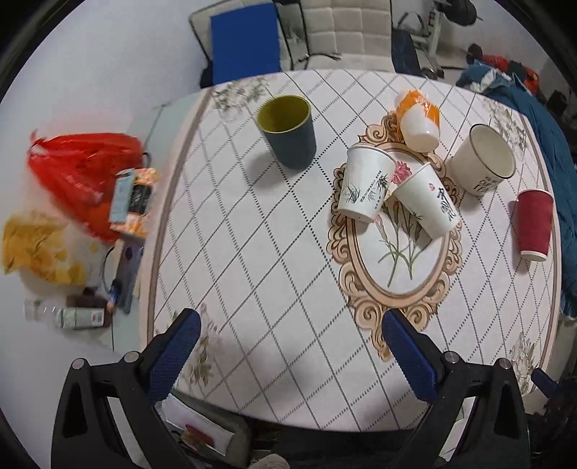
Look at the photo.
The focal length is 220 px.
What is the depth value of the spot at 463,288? Maybe 25.2 centimeters.
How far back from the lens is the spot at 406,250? Estimated at 28.2 centimeters.
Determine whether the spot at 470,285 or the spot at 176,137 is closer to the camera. That's the spot at 470,285.
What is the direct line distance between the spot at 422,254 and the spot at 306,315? Around 18.6 centimeters, point to point.
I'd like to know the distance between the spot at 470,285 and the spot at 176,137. 64.2 centimeters
